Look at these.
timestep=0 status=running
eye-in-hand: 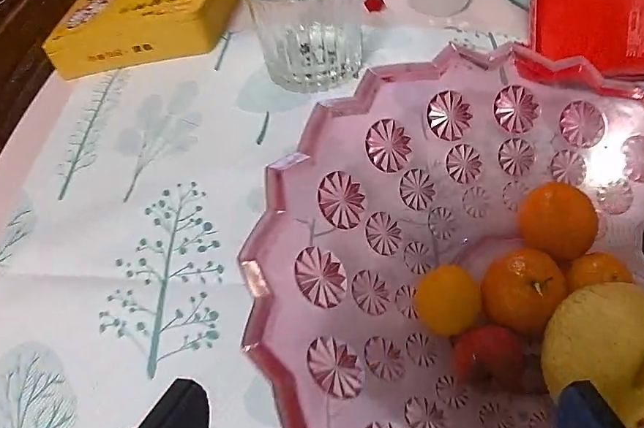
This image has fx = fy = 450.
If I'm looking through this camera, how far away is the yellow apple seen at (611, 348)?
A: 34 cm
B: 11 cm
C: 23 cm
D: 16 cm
D
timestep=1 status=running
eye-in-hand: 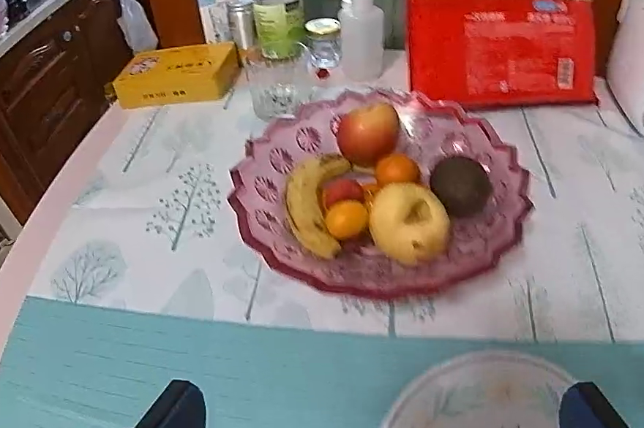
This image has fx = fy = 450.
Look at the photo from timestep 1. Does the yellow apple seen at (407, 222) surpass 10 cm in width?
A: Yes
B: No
B
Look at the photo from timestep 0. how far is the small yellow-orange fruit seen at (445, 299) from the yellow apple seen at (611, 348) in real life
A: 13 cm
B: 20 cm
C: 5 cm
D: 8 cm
D
